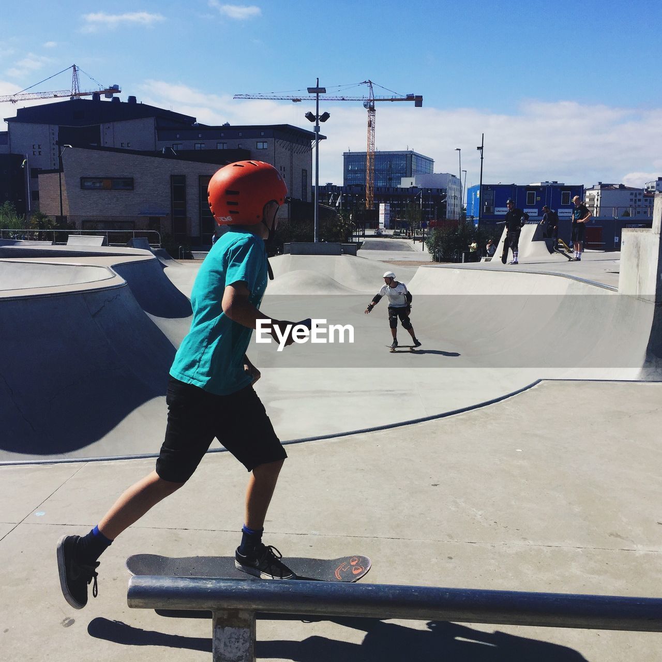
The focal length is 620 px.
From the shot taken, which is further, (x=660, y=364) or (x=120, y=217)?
(x=120, y=217)

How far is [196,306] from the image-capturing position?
2.51 meters

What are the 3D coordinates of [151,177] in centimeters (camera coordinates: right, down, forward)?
(-1679, -1438, 5794)

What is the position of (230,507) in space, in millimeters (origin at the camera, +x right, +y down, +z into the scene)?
(-549, 962, 3387)

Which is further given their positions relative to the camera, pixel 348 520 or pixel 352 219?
pixel 352 219

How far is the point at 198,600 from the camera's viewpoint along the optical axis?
155 cm

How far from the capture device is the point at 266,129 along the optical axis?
6794 cm

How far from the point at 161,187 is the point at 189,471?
5946 cm

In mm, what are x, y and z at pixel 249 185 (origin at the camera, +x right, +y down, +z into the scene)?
(-335, -594, 2531)

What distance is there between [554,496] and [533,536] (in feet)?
1.80

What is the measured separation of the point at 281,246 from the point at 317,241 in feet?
35.2

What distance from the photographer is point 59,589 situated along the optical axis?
2.63 meters

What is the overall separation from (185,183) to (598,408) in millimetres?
57295

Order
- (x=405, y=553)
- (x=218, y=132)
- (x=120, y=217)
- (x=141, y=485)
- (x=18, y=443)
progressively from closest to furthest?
(x=141, y=485) < (x=405, y=553) < (x=18, y=443) < (x=120, y=217) < (x=218, y=132)

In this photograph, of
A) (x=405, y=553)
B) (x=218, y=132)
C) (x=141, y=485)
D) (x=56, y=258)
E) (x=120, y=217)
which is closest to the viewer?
(x=141, y=485)

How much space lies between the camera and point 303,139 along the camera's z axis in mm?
73625

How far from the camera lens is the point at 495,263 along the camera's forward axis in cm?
2225

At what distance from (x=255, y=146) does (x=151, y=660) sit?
70.5 m

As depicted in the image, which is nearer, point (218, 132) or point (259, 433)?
point (259, 433)

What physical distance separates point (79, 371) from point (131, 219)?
54.5 meters

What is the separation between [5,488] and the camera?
362cm

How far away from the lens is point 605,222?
51.8 metres

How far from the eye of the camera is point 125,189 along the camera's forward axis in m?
58.2
